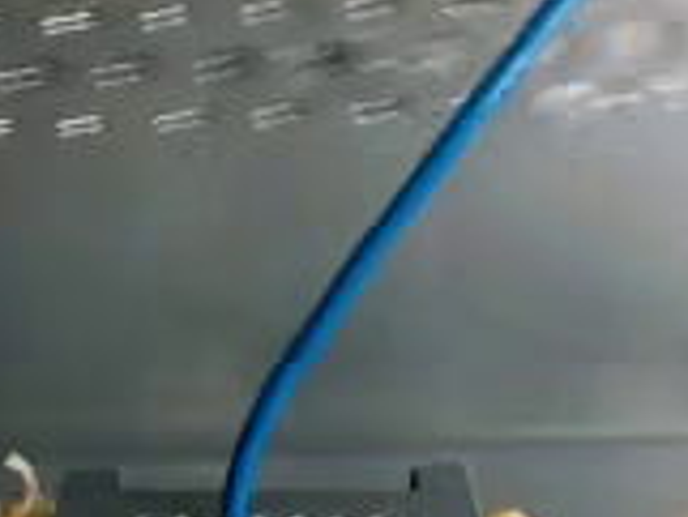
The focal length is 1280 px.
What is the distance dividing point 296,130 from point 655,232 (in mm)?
75

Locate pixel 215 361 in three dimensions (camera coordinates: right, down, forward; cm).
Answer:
(-2.7, 2.1, 26.8)

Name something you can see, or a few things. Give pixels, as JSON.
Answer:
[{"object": "thin blue cable", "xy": [408, 202]}]

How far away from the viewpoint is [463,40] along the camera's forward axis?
0.26 meters

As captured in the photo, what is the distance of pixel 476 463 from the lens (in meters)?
0.27

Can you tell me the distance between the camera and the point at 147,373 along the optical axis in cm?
26.8

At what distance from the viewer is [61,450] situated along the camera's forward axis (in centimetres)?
27.1

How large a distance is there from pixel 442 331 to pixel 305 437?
0.04 meters

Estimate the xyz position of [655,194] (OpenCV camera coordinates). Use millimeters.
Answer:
(62, -12, 264)

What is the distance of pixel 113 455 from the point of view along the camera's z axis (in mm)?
271

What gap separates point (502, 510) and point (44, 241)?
0.11m

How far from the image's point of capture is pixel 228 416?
27.0cm

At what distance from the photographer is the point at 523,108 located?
0.857 ft

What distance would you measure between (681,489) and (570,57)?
0.09m

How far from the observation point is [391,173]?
0.861ft
